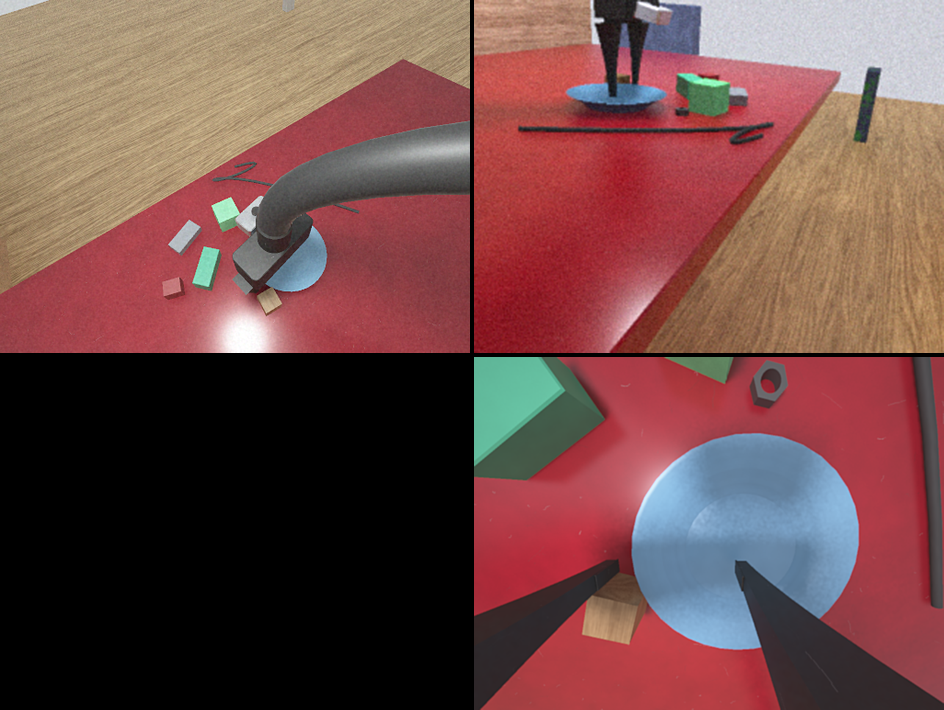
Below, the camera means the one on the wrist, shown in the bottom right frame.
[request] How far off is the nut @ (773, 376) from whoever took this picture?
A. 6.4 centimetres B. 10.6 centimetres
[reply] B. 10.6 centimetres
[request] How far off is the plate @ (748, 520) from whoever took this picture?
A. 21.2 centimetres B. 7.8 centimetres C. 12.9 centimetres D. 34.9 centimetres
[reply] C. 12.9 centimetres
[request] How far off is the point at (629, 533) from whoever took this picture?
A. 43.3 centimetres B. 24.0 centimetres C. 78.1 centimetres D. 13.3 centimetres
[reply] D. 13.3 centimetres
